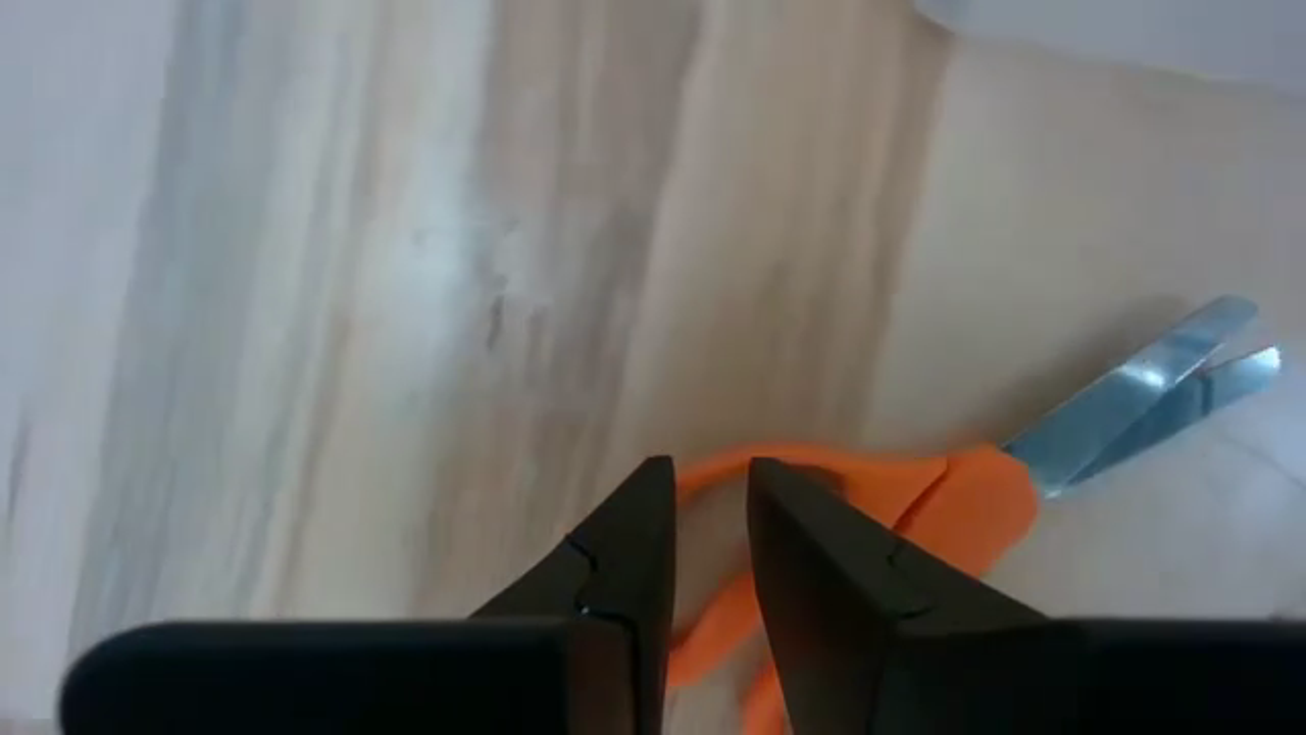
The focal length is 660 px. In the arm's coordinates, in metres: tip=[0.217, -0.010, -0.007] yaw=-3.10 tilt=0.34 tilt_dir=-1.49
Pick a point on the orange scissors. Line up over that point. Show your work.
Orange scissors: at (960, 501)
Going straight down, the gripper lands at: (716, 483)
Offset right in the picture ~ 0.041 m
Offset up in the picture ~ -0.003 m
Picture right, in the arm's axes = (cos(yaw), sin(yaw)) = (cos(-3.10), sin(-3.10)) = (-0.999, -0.042)
Picture up, in the arm's axes = (-sin(yaw), cos(yaw)) = (0.042, -0.999)
Move = offset right * picture right + offset up * picture up = 0.041 * (-0.999, -0.042) + (-0.003) * (0.042, -0.999) = (-0.041, 0.001) m
Goal = tip + move = (0.217, -0.010) + (-0.041, 0.001) = (0.176, -0.009) m
Length of the move = sqrt((-0.041)**2 + 0.001**2) = 0.041 m
Lined up already (within 0.02 m)? 0.041 >= 0.02, so no
